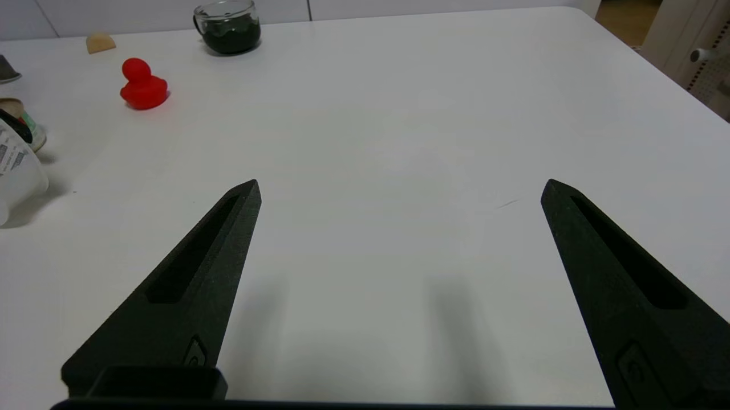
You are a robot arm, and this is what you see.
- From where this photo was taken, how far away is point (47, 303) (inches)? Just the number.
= 8.8
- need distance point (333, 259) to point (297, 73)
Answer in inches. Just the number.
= 11.3
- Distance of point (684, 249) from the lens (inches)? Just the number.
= 8.9
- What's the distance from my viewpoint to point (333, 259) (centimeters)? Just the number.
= 23.7
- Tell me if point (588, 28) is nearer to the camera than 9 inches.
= No.
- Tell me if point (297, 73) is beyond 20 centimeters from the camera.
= Yes.
